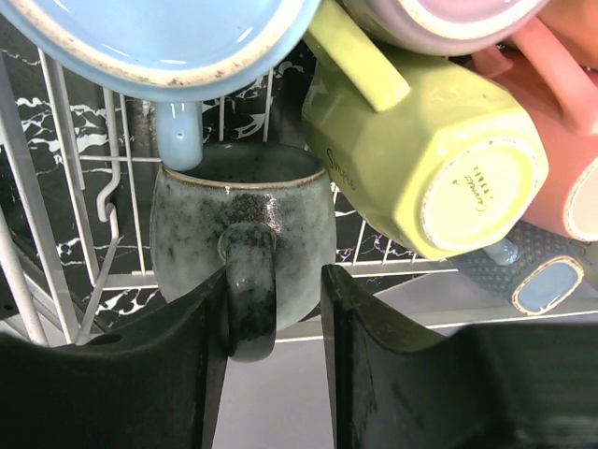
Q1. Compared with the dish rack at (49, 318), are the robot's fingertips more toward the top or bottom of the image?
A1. Top.

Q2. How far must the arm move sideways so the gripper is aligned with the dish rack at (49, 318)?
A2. Left: 212 millimeters.

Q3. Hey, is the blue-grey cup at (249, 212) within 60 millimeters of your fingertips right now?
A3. Yes.

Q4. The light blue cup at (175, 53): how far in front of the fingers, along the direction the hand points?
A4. 29 millimeters.

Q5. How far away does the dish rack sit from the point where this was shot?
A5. 321 millimeters.

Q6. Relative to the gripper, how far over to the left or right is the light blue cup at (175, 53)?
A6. Left: 29 millimeters.

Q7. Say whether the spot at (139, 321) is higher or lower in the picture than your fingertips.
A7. Lower.

